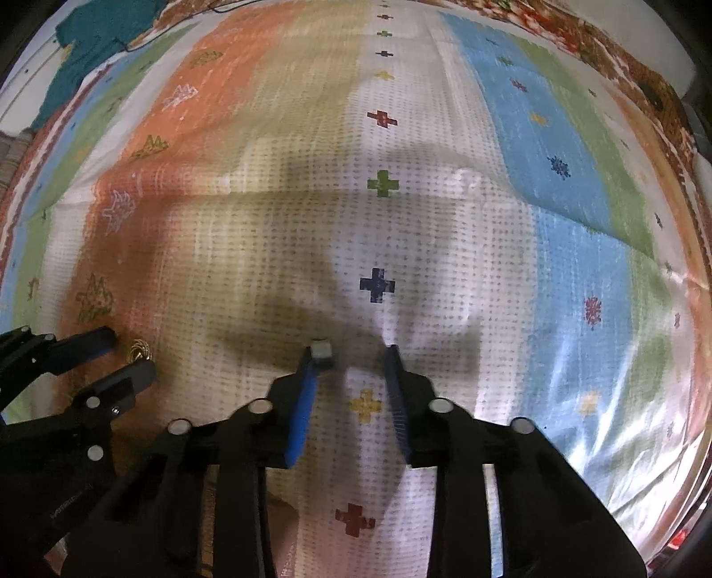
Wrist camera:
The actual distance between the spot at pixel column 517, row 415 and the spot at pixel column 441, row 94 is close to 9 inches.
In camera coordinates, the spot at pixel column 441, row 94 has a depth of 6 inches.
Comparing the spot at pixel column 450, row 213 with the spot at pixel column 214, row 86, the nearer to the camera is the spot at pixel column 450, row 213.
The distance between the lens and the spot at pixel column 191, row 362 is 5 inches.
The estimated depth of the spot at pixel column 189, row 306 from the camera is 5 inches.
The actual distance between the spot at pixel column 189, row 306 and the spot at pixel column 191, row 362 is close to 1 inch.
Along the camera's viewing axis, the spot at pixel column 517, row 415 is 4 inches out.
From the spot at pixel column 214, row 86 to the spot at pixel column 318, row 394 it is 10 inches.
